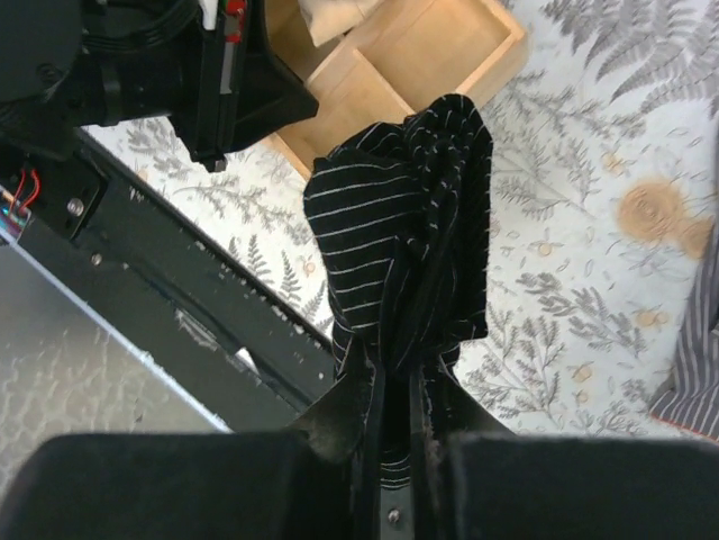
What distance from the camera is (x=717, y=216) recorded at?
31.8 centimetres

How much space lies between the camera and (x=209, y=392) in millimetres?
449

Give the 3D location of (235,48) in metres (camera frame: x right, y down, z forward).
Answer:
(-0.056, -0.101, 0.229)

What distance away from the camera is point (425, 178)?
0.125 meters

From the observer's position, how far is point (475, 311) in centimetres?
12.4

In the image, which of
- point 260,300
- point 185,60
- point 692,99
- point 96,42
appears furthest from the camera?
point 260,300

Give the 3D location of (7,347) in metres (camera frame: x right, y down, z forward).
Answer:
(-0.350, 0.077, 0.512)

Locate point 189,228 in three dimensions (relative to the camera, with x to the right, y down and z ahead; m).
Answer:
(-0.150, -0.036, 0.447)

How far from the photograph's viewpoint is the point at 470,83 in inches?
11.46

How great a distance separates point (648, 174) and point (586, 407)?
180 mm

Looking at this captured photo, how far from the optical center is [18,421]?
0.521 meters

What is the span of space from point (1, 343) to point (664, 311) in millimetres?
608

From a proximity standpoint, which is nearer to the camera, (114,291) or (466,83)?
(466,83)

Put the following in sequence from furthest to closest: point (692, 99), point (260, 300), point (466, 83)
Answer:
point (260, 300) > point (692, 99) > point (466, 83)

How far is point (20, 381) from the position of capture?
0.513 meters

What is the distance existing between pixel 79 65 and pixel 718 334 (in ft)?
1.304

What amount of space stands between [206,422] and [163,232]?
0.578 feet

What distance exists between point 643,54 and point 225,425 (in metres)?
0.448

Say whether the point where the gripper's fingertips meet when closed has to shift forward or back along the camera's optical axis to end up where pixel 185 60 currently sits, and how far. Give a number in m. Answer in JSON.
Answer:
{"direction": "forward", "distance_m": 0.087}

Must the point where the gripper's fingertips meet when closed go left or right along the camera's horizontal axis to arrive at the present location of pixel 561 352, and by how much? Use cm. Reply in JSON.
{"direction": "right", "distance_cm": 14.3}

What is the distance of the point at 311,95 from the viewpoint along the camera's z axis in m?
0.343

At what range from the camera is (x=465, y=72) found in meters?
0.340

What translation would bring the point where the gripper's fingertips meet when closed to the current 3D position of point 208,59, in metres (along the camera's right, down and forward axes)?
(-0.080, -0.115, 0.078)

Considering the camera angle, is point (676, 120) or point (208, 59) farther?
point (676, 120)

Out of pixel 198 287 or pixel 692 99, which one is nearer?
pixel 692 99

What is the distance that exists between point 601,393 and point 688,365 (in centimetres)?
6.4

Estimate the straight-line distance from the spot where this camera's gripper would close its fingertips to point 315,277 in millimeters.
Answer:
267
